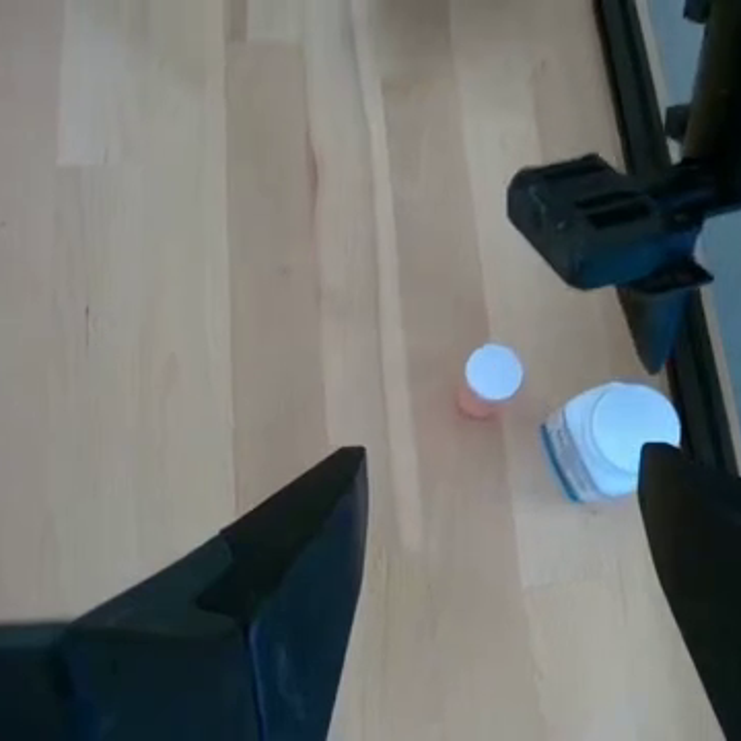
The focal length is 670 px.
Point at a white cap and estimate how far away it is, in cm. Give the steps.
Location: (495, 369)
Edge pixels: (494, 344), (494, 400)
Apparent span = 400 − 344 = 56 px
Actual span ≈ 2.6 cm
Distance from the camera = focal length × actual span / apparent span = 670 × 2.6 / 56 = 31.1 cm
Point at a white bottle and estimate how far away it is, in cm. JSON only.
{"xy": [618, 418], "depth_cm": 28.6}
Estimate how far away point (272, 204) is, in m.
0.387
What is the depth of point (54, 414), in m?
0.343
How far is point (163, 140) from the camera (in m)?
0.391
